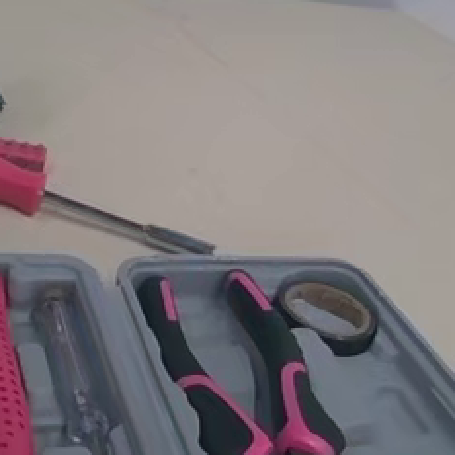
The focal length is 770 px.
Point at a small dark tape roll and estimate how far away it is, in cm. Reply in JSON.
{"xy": [336, 315], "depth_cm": 33.4}
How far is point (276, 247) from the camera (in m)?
0.39
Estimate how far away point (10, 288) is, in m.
0.29
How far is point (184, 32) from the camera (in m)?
0.70
